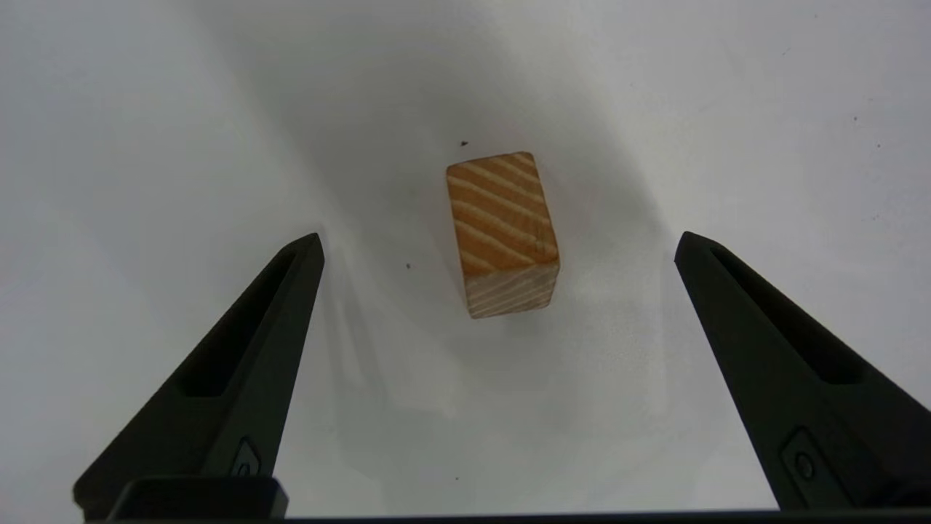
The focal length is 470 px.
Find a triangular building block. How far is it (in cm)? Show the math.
Pixel: (504, 233)
Opposite edges: (457, 242), (553, 226)
Size in the image = sqrt((553 - 457)**2 + (242 - 226)**2) = 97 px
Real size ~ 2.5 cm
Distance from the camera = focal length * real size / size in the image = 470 * 2.5 / 97 = 12.1 cm
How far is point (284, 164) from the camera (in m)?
0.13
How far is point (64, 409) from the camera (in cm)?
14.7
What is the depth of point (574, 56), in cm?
12.5
